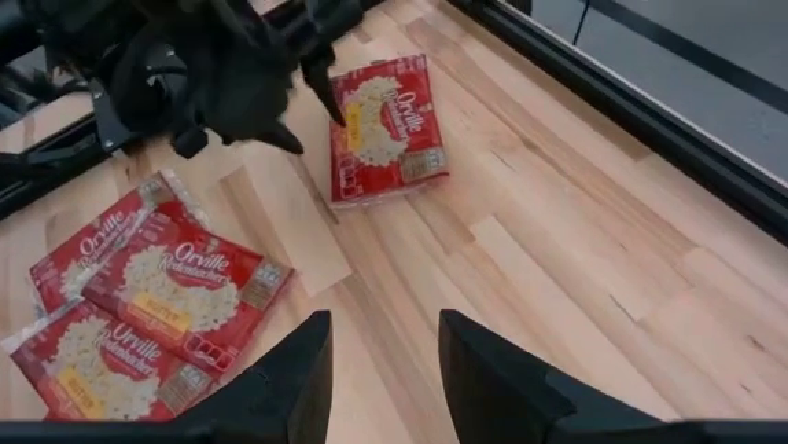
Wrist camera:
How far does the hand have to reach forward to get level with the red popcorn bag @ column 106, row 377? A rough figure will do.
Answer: 0.20m.
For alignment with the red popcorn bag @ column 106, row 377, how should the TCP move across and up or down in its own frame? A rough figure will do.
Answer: 0.21m left / 0.17m down.
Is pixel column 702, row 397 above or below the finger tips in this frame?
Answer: Below.
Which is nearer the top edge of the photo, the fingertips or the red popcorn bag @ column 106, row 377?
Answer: The fingertips.
